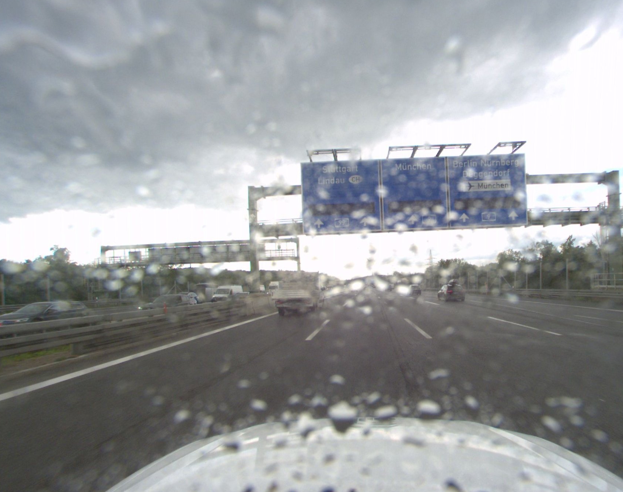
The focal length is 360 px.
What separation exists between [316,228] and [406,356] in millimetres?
20680

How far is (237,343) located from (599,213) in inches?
1131

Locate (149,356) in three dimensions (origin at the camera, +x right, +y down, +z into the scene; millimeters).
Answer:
(-3693, 2557, 8688)

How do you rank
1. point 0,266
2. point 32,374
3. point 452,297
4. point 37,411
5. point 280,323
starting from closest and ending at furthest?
point 37,411 < point 32,374 < point 280,323 < point 452,297 < point 0,266

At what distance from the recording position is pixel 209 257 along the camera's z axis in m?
51.9

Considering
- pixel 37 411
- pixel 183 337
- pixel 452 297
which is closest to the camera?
pixel 37 411

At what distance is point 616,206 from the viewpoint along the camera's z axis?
24831 mm

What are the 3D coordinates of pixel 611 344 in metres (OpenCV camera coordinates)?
(7.18, 2.30, 7.47)

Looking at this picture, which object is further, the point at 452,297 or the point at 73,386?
the point at 452,297

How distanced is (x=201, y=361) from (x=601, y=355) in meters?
8.30

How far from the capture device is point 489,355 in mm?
6866

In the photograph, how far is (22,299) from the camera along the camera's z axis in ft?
265

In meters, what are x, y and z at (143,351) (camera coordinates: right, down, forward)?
(-4.09, 2.62, 9.33)

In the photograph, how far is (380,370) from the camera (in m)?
6.17

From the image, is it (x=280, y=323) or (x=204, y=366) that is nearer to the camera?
(x=204, y=366)

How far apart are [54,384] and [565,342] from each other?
10.7 metres

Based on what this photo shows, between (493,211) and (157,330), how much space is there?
78.3 feet

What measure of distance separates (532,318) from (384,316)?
22.0ft

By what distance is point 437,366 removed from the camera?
20.2 feet

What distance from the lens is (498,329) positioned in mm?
10867

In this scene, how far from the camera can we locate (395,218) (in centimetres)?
2682

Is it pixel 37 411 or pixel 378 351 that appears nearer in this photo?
pixel 37 411

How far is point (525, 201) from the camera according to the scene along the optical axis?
25389 mm
